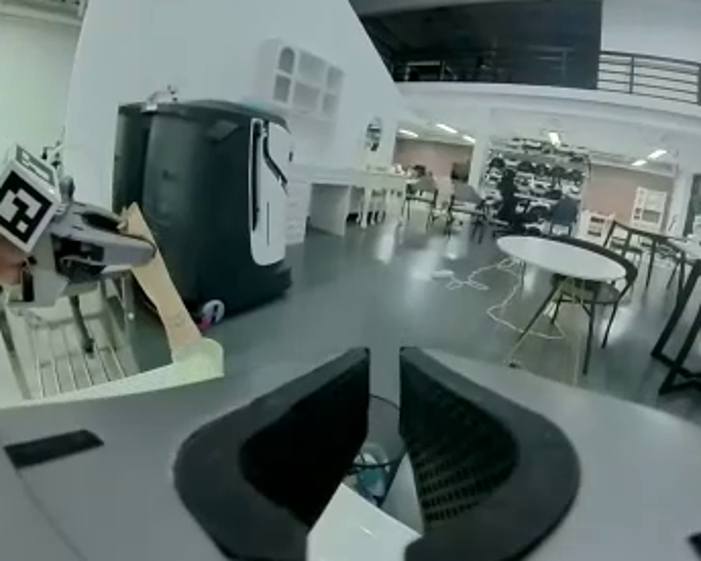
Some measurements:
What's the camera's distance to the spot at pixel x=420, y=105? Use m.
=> Approx. 5.87 m
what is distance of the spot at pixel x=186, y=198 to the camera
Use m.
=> Approx. 1.27 m
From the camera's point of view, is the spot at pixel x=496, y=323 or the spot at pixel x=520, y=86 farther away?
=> The spot at pixel x=520, y=86
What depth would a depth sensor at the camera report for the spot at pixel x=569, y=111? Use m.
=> Approx. 3.99 m
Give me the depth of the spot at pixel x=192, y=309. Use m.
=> Approx. 1.46 m
